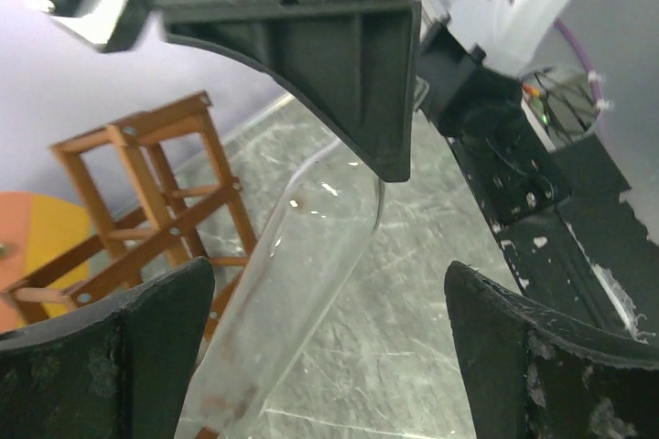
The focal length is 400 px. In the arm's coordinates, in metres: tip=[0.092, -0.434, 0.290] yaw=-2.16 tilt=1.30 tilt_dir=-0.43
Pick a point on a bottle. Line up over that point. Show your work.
Bottle: at (324, 219)
Where the gripper would land: (481, 334)
Error right in the image ≈ -0.024 m
Error up in the image ≈ 0.037 m
Image right, in the arm's axes = (cos(yaw), sin(yaw)) = (cos(-2.16), sin(-2.16)) = (-0.556, -0.831)
Image up, in the arm's axes = (-sin(yaw), cos(yaw)) = (0.831, -0.556)
Move = error right * image right + error up * image up = -0.024 * (-0.556, -0.831) + 0.037 * (0.831, -0.556) = (0.044, -0.001) m
Target = tip + move = (0.092, -0.434) + (0.044, -0.001) = (0.136, -0.435) m
Distance to move = sqrt(0.044^2 + (-0.001)^2) = 0.044 m
Already lined up (within 0.02 m)? 0.044 >= 0.02, so no
